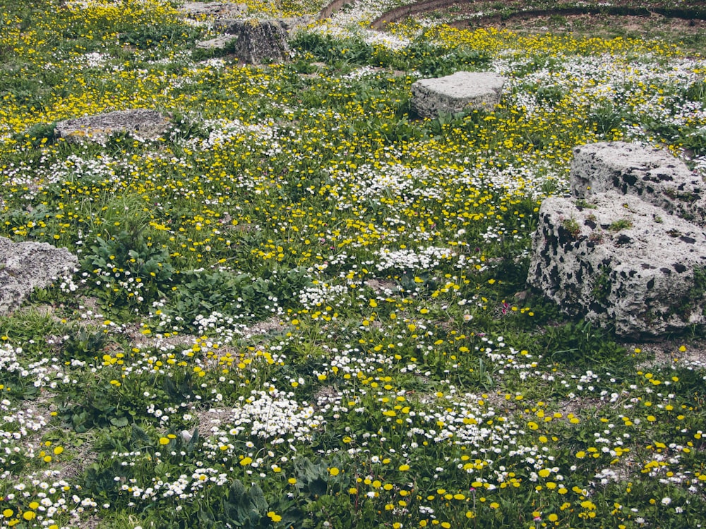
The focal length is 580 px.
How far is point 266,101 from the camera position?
15117mm

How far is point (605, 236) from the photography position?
7.73 metres

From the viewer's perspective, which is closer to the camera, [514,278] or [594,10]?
[514,278]

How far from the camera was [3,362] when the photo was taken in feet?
21.5

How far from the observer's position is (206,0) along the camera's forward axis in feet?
94.2

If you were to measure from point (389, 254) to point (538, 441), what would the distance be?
4251 millimetres

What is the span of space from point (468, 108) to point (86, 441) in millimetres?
11875

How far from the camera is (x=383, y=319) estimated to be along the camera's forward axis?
27.4 feet

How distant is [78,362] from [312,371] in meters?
2.77

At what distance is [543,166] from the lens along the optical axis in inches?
488

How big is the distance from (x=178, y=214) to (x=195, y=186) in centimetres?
123

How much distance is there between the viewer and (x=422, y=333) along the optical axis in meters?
7.98

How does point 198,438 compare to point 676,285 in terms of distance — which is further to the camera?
point 676,285

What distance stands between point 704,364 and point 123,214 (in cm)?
879

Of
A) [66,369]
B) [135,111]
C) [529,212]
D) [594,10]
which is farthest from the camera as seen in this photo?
[594,10]

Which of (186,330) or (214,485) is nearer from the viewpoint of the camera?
(214,485)

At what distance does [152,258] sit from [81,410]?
2885 millimetres

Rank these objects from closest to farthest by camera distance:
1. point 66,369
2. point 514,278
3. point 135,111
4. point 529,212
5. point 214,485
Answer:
point 214,485 → point 66,369 → point 514,278 → point 529,212 → point 135,111

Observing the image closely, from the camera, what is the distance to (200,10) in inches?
993

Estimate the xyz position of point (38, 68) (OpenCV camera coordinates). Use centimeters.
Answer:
(-943, -589, 1725)

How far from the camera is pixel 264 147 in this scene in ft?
42.3

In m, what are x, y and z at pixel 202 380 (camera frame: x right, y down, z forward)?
(-1.79, 1.39, 6.88)

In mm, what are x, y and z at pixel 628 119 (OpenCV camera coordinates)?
(6908, -3635, 14422)
